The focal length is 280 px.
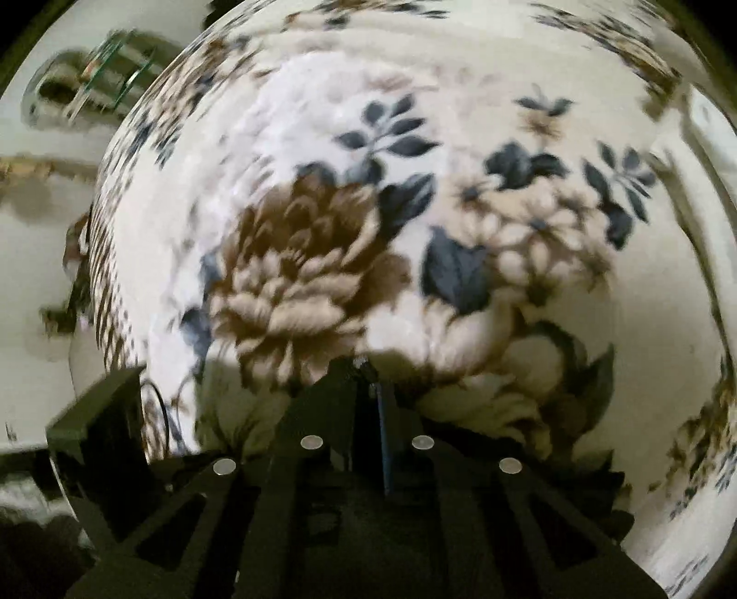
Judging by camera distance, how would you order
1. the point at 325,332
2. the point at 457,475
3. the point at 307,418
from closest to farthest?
the point at 457,475 → the point at 307,418 → the point at 325,332

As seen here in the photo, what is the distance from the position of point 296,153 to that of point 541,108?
13.0cm

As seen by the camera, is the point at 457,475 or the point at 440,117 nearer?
the point at 457,475

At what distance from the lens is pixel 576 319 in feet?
0.297

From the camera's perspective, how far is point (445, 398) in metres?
0.104

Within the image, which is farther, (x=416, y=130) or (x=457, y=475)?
(x=416, y=130)

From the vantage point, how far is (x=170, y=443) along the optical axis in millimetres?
150

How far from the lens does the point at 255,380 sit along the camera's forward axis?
128mm

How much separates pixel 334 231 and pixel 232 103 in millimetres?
146

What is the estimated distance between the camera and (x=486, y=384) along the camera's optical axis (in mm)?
100

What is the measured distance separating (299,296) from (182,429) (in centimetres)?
12.4

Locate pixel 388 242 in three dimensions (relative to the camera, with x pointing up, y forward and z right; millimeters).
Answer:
(27, 113, 10)

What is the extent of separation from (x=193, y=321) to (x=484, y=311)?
0.150 m

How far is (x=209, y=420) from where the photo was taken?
137 millimetres

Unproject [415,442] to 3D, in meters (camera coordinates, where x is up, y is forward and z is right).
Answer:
(-0.037, 0.074, 0.014)

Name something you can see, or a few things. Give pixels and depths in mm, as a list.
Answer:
- blanket [322, 138]: 126 mm

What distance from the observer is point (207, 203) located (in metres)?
0.146

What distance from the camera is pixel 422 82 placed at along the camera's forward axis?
0.368 ft
